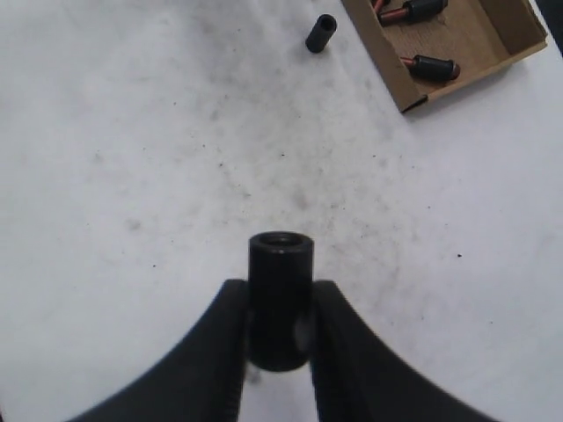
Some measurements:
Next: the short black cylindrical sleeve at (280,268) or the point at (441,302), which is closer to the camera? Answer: The short black cylindrical sleeve at (280,268).
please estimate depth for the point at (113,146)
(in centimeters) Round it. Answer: 34 cm.
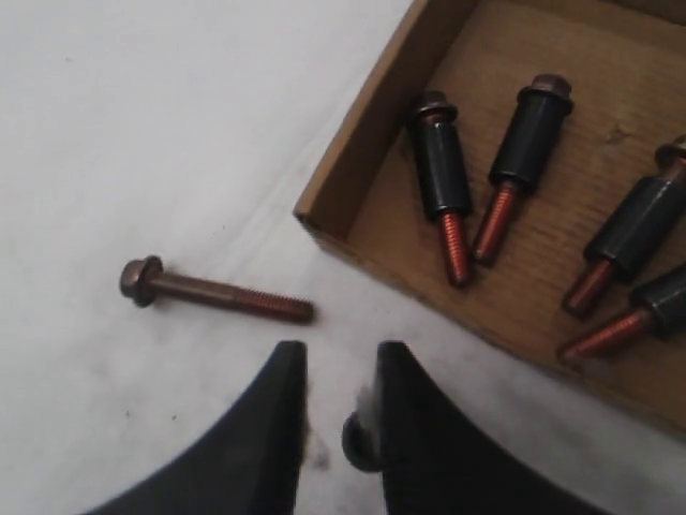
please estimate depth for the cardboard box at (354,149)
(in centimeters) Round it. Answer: 18 cm.
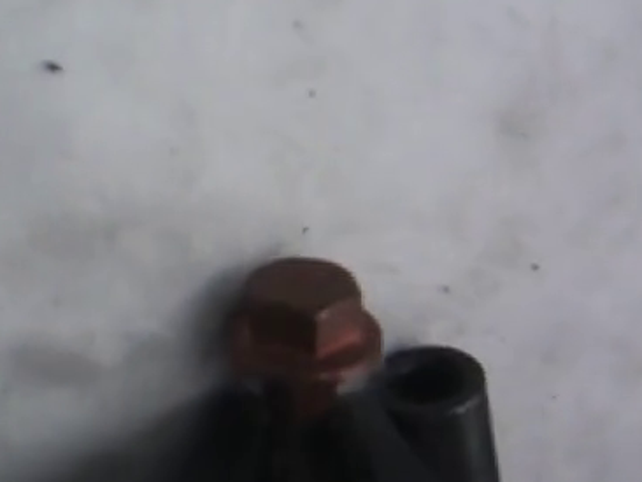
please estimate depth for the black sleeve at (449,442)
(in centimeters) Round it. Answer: 12 cm.
